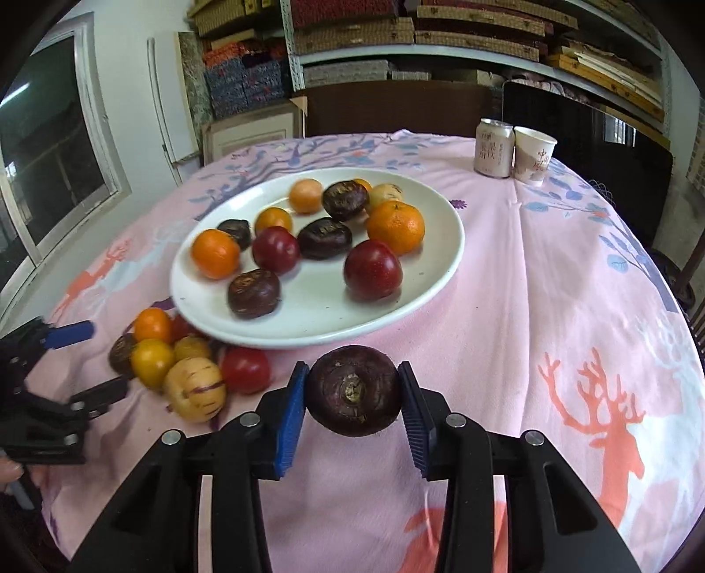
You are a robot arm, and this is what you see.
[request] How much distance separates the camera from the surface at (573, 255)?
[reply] Somewhere near 20.3 centimeters.
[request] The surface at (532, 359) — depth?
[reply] Close to 14.5 centimeters.
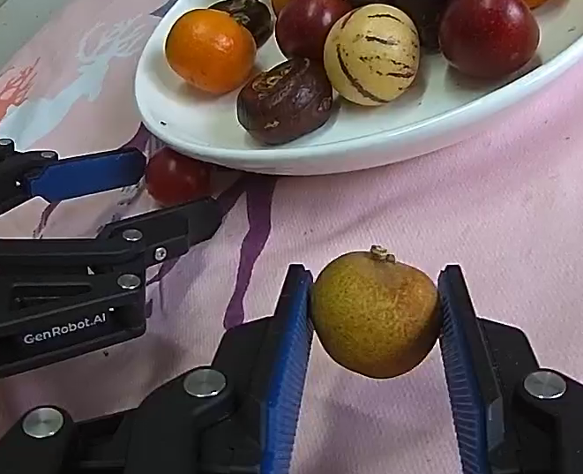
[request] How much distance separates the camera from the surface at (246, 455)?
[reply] Somewhere near 7.4 centimeters.
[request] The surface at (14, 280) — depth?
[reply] Close to 14.9 centimeters.
